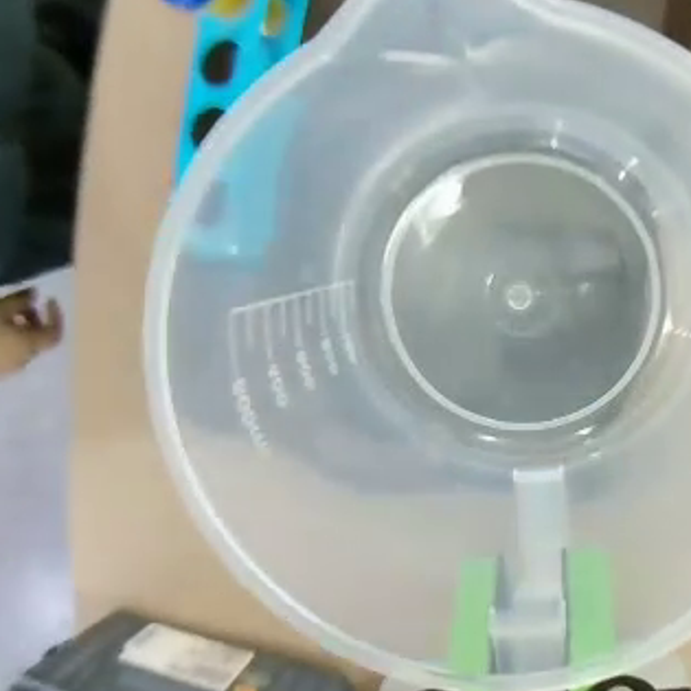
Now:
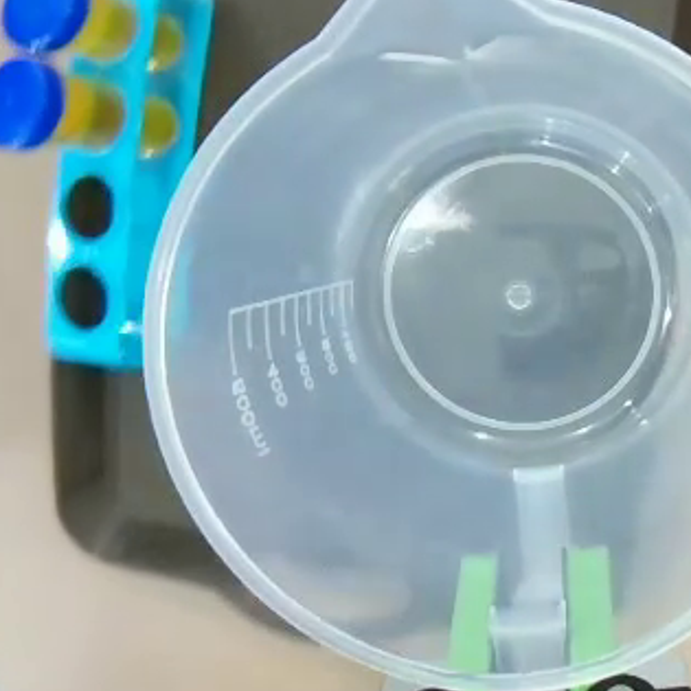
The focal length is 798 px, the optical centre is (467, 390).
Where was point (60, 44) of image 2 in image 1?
[203, 3]
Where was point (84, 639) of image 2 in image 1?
[162, 509]
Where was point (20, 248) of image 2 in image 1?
[141, 174]
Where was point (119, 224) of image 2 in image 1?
hidden
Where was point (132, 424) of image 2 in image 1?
hidden
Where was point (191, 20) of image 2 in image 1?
out of view
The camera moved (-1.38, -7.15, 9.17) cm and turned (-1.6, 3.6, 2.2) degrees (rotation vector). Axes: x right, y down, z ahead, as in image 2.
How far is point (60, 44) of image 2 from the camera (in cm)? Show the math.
Same point in image 1: (203, 3)
Lens distortion: too large to triangulate
Depth ≈ 23.9 cm
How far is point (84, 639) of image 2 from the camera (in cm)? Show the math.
Same point in image 1: (162, 509)
Lens distortion: too large to triangulate
Depth ≈ 42.4 cm
